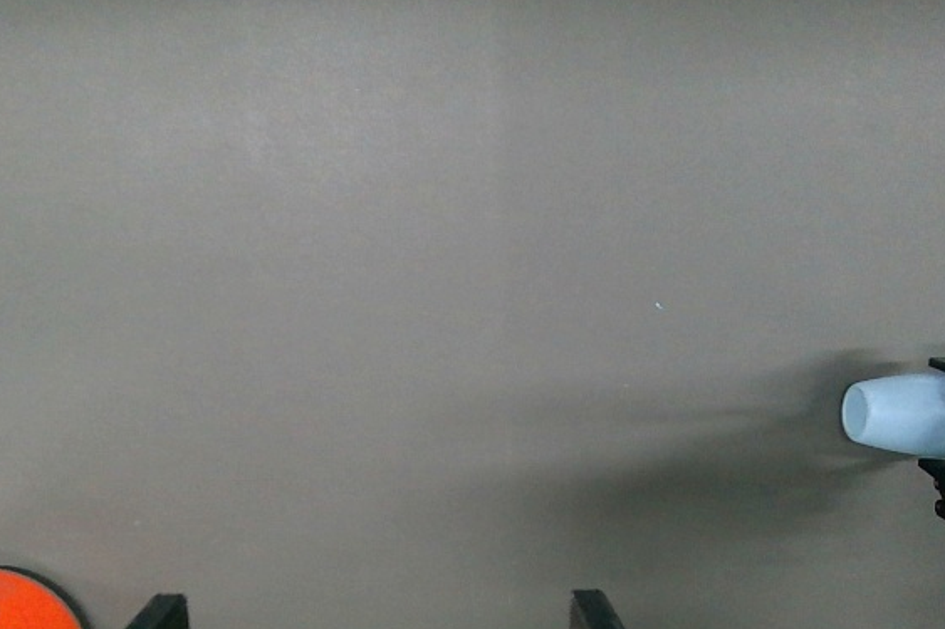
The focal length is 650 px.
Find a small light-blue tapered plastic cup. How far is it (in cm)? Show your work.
Pixel: (900, 413)
Edges: (898, 376), (898, 452)
Size in pixels = 452 - 376 = 76 px
Actual size ≈ 6.4 cm
Distance from the camera = focal length * actual size / size in pixels = 650 * 6.4 / 76 = 54.7 cm
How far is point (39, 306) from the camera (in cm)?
61.0
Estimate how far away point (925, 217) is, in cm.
55.5
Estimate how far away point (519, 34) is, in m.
0.535
